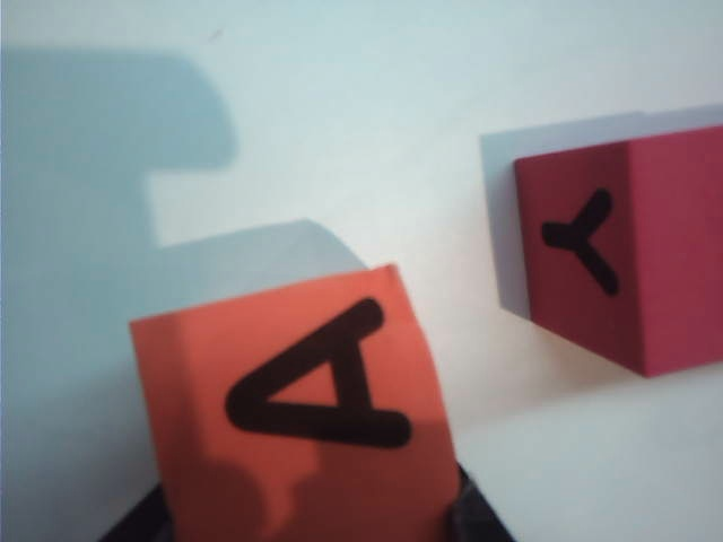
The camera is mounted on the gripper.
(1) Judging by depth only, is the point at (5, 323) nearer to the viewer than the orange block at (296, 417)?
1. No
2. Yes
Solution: 1. No
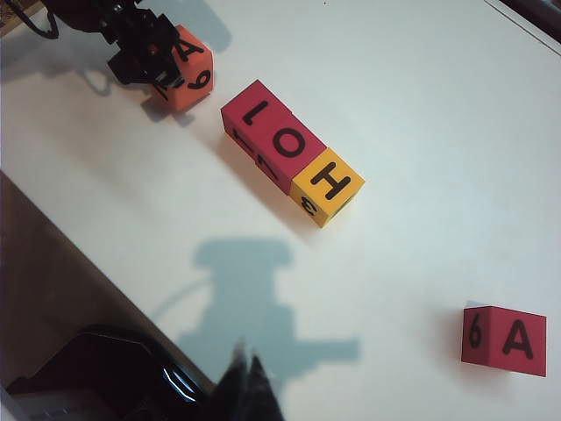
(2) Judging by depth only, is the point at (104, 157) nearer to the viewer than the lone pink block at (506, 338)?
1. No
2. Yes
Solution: 1. No
